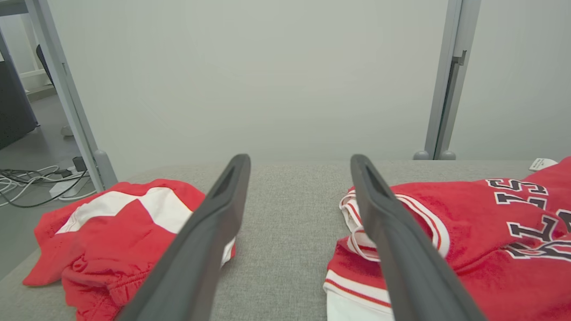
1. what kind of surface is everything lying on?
it's all on a grey, speckled surface that looks like fabric.
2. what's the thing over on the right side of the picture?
it's a red jersey with white trim and lettering on it.
3. Can you tell how far the garment at x=502, y=248 is from the camera in inches? Reply in plain English.
The camera is 8.1in from the garment at x=502, y=248.
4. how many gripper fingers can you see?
there are two gripper fingers in view.
